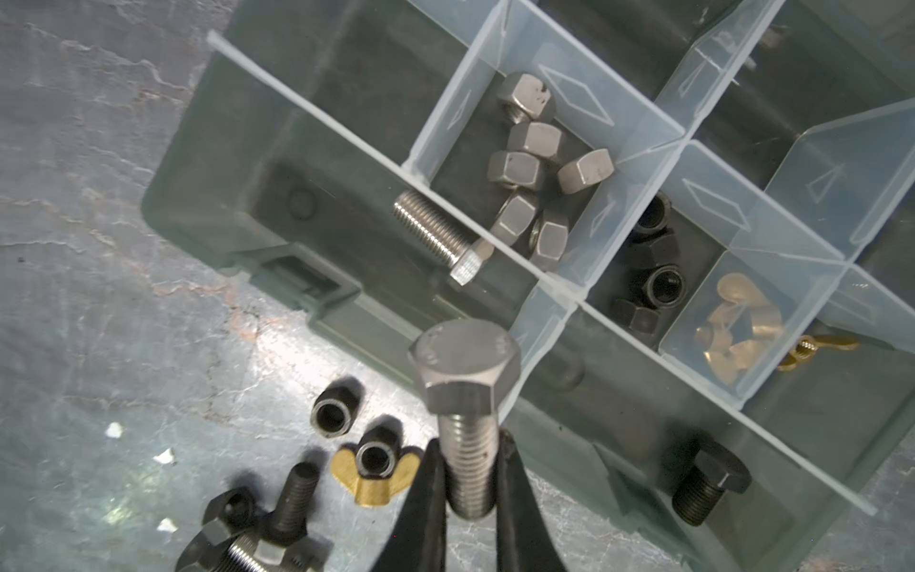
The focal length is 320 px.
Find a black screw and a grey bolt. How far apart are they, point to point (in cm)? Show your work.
Black screw: pixel (719, 473), depth ≈ 16.2 cm
Grey bolt: pixel (465, 257), depth ≈ 14.2 cm
Offset in the image plane ≈ 16.3 cm
Depth offset = 16.2 − 14.2 = 2.0 cm
Total distance = √(offset in the image plane² + depth offset²) = √(16.3² + 2.0²) = 16.4 cm
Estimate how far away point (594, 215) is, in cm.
14.3
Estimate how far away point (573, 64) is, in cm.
11.2
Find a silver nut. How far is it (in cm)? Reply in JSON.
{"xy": [589, 169], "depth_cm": 14.0}
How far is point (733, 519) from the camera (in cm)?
16.7
